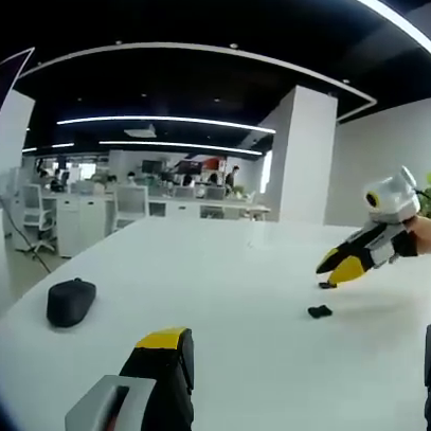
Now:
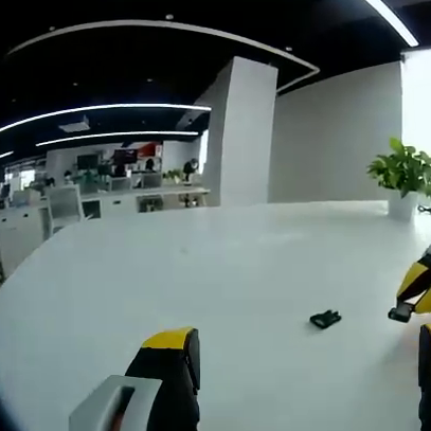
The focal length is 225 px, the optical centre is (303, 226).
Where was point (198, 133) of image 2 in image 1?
[262, 154]
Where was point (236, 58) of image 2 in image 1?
[298, 87]
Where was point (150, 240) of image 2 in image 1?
[222, 237]
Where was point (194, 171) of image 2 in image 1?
[256, 189]
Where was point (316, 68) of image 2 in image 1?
[373, 99]
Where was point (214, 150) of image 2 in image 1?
[276, 171]
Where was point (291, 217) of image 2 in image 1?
[335, 236]
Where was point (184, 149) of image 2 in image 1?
[248, 168]
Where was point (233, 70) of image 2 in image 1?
[295, 98]
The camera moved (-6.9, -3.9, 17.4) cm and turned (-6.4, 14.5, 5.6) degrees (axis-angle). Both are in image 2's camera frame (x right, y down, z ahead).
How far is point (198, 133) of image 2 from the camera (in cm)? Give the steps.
Match in image 1: (262, 154)
Lens distortion: too large to triangulate
Depth by eye ≈ 457.3 cm
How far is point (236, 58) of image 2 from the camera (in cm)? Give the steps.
Match in image 1: (298, 87)
Lens distortion: too large to triangulate
Depth by eye ≈ 259.5 cm
